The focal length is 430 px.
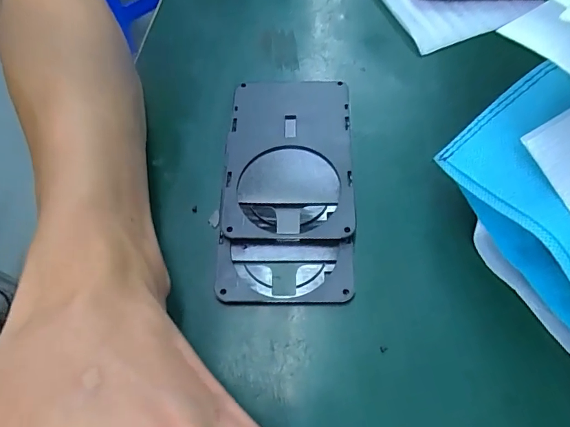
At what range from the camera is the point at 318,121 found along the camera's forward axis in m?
0.244

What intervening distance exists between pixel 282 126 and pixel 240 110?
0.090 ft

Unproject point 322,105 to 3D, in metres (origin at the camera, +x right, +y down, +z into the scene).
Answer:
(0.022, -0.062, 0.249)

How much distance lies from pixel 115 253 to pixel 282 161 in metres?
0.108

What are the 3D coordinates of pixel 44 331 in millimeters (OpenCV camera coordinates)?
(-71, 35, 125)

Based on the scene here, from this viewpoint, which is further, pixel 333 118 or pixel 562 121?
pixel 333 118

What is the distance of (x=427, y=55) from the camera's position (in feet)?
0.886

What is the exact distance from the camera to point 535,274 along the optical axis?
191 millimetres

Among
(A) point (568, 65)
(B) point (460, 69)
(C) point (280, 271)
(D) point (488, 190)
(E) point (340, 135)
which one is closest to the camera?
(A) point (568, 65)

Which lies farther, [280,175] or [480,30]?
[480,30]

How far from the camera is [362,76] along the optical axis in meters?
0.265

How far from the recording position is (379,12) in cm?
28.3

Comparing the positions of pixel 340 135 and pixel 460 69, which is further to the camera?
pixel 460 69

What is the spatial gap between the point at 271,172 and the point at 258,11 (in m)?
0.132

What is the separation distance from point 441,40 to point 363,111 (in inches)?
2.75

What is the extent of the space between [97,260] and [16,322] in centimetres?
3.1

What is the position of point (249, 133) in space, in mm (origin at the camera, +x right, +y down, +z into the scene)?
(-20, -45, 243)

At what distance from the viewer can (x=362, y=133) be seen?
0.822ft

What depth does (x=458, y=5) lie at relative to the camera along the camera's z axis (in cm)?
28.1

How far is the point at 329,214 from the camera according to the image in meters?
0.218

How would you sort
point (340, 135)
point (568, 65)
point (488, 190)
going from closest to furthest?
point (568, 65) → point (488, 190) → point (340, 135)

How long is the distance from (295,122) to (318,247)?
0.076 metres

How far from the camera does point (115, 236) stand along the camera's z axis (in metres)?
0.163
